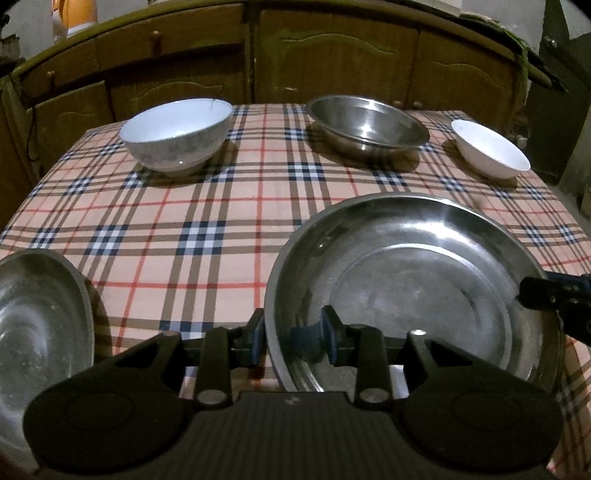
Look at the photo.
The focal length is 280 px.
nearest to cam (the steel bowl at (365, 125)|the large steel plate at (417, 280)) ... The large steel plate.
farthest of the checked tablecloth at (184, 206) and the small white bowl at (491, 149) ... The small white bowl.
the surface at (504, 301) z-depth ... 176 millimetres.
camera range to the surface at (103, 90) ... 491 millimetres.
